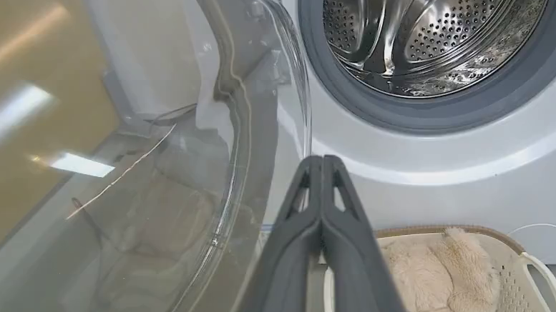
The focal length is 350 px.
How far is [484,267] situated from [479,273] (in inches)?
0.46

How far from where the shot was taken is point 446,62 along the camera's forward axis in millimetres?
696

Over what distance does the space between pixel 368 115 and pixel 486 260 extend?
0.839 ft

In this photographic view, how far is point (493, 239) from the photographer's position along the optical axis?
0.505m

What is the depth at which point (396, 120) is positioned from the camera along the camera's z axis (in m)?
0.469

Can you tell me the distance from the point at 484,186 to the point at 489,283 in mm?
137

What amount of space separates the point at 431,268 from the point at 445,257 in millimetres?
26

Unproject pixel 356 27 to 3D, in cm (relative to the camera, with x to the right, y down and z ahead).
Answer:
(17.2, -28.5, 74.8)

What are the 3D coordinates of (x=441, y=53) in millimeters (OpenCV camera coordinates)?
(353, -225, 714)

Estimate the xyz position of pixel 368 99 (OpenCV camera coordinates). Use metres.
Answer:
(0.123, -0.077, 0.464)

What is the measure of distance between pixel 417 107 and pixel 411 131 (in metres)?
0.035

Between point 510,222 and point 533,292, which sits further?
point 510,222

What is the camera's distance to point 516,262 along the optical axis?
1.560 ft

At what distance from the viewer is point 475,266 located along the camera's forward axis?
441 mm

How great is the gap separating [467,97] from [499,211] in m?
0.197

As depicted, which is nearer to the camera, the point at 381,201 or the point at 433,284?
the point at 433,284

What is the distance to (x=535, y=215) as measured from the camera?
19.68 inches

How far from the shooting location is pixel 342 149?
0.509 m

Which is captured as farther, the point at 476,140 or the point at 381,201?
the point at 381,201

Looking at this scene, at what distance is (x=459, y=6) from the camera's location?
0.646 m

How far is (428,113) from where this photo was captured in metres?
0.463
